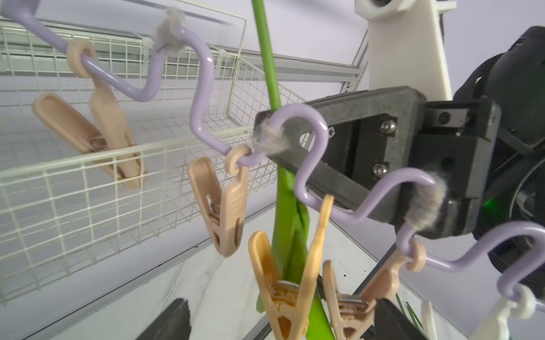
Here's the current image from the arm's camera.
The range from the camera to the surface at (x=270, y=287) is 11.0cm.
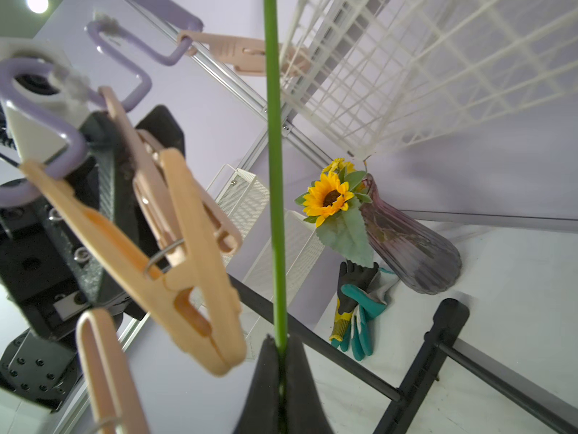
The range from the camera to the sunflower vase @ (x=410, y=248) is 40.6cm.
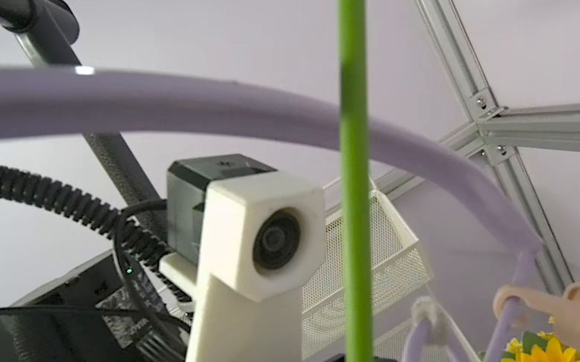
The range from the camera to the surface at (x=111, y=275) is 20.9cm.
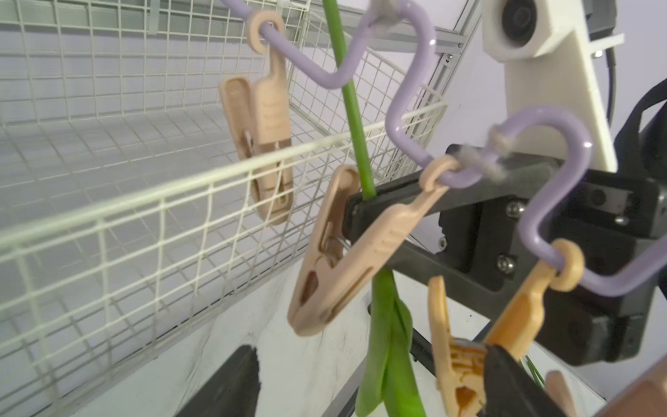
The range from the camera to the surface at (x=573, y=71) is 11.9cm.
